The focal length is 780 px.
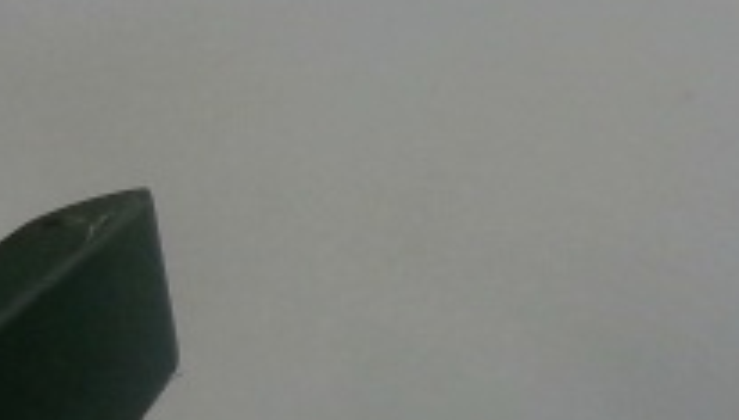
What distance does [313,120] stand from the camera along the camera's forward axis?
240 mm

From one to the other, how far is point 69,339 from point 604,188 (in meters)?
0.149

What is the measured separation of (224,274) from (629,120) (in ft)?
0.391

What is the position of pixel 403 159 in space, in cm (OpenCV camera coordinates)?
(1.0, -1.4, 21.9)

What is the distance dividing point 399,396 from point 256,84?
138mm

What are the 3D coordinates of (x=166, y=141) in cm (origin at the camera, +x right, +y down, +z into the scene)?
(-5.8, -2.0, 24.3)

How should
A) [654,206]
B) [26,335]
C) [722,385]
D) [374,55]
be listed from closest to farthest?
[26,335] → [722,385] → [654,206] → [374,55]

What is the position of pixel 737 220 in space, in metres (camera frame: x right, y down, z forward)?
(0.090, 0.003, 0.180)

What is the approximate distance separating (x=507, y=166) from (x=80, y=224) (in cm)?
14.0

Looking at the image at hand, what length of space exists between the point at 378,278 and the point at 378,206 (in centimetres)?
2.6

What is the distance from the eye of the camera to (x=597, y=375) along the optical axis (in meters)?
0.152

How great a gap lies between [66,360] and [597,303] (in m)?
0.119

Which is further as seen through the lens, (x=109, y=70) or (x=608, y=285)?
(x=109, y=70)

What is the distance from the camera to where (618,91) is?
0.757ft

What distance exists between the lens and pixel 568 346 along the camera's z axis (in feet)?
0.522

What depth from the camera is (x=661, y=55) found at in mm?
243

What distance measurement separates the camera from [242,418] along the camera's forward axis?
16.0 cm

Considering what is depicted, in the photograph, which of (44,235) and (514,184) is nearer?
(44,235)

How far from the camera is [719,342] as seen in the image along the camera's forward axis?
153mm

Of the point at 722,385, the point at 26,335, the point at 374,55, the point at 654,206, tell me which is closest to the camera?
the point at 26,335

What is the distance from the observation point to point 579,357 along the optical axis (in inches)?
6.16

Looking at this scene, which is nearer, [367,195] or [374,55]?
[367,195]

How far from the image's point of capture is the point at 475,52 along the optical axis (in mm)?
260
